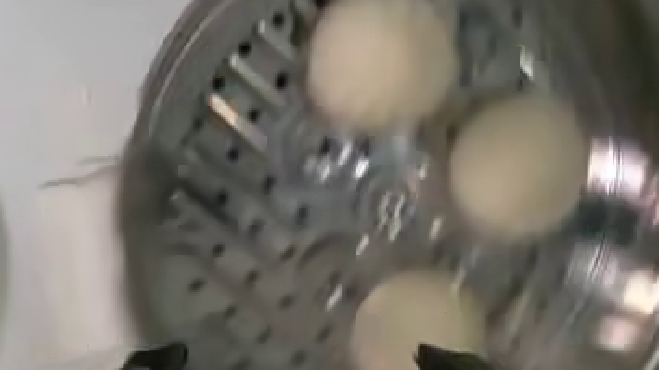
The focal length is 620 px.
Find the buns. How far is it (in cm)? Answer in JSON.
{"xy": [385, 58], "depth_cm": 29.4}
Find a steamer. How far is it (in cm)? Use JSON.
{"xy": [249, 185], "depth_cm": 33.7}
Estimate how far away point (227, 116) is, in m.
0.327
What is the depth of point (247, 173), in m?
0.335
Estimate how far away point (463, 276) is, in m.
0.364
